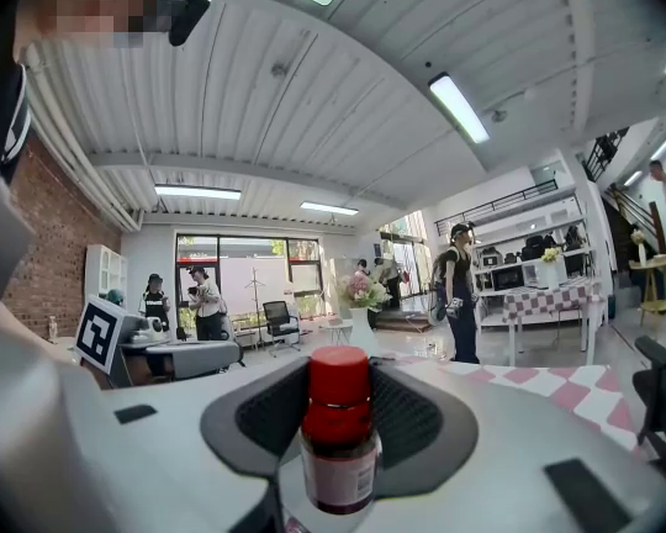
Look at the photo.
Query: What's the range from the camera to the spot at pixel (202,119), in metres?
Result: ~1.425 m
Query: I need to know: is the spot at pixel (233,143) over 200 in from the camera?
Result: no
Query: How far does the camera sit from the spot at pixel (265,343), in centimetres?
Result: ~378.0 cm
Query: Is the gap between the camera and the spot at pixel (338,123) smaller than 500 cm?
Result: yes
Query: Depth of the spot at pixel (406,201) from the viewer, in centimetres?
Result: ~412.1 cm
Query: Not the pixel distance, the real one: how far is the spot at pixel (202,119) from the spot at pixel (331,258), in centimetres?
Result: ~401.5 cm
